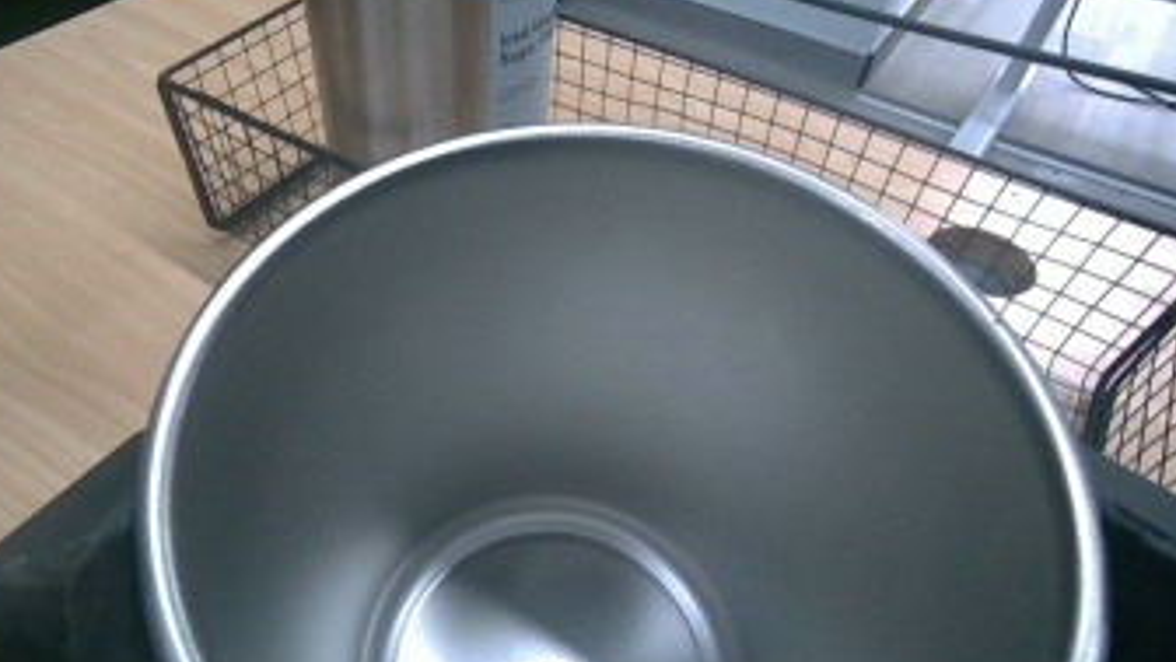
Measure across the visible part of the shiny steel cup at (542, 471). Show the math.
Real size ≈ 8.2 cm
Edges: (145, 471), (1083, 471)
Size in pixels = 1083 - 145 = 938 px
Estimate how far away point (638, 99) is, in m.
0.44
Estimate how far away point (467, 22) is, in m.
0.23
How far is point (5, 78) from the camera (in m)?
0.45
